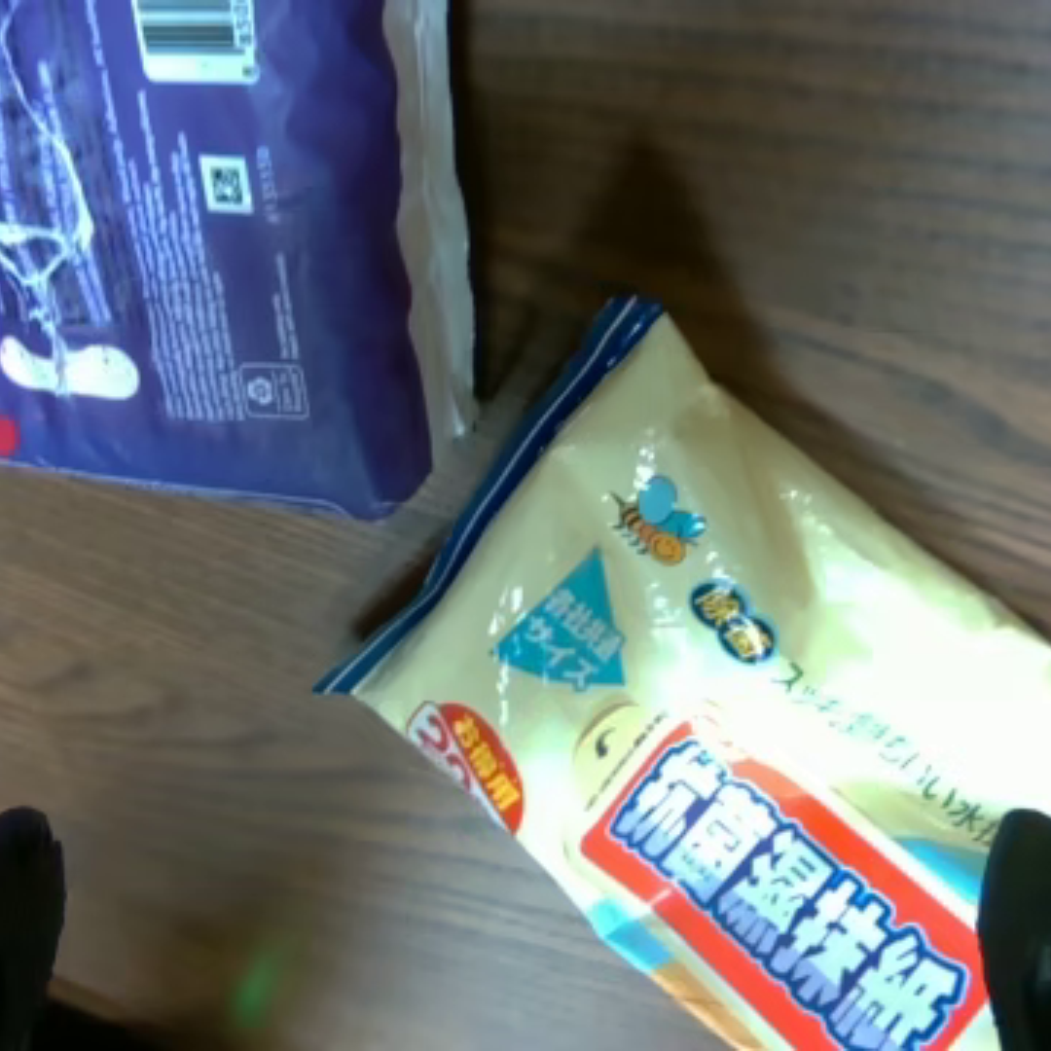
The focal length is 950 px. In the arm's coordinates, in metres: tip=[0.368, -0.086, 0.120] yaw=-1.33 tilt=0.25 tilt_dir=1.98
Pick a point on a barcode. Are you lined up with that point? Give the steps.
Barcode: at (202, 42)
Going straight down, the gripper lands at: (628, 466)
Error right in the picture ~ -0.061 m
Error up in the picture ~ 0.072 m
Picture right, in the arm's axes = (cos(yaw), sin(yaw)) = (cos(-1.33), sin(-1.33)) = (0.238, -0.971)
Picture up, in the arm's axes = (-sin(yaw), cos(yaw)) = (0.971, 0.238)
Move = error right * picture right + error up * picture up = -0.061 * (0.238, -0.971) + 0.072 * (0.971, 0.238) = (0.055, 0.076) m
New position = tip + move = (0.368, -0.086) + (0.055, 0.076) = (0.423, -0.010) m
Length of the move = sqrt(0.055**2 + 0.076**2) = 0.094 m
Lined up (within 0.02 m)? 0.094 >= 0.02, so no
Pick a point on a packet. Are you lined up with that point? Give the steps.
Packet: at (112, 214)
Going straight down, the gripper lands at: (628, 466)
Error right in the picture ~ -0.080 m
Error up in the picture ~ 0.047 m
Picture right, in the arm's axes = (cos(yaw), sin(yaw)) = (cos(-1.33), sin(-1.33)) = (0.238, -0.971)
Picture up, in the arm's axes = (-sin(yaw), cos(yaw)) = (0.971, 0.238)
Move = error right * picture right + error up * picture up = -0.080 * (0.238, -0.971) + 0.047 * (0.971, 0.238) = (0.027, 0.089) m
New position = tip + move = (0.368, -0.086) + (0.027, 0.089) = (0.395, 0.003) m
Length of the move = sqrt(0.027**2 + 0.089**2) = 0.093 m
Lined up (within 0.02 m)? 0.093 >= 0.02, so no
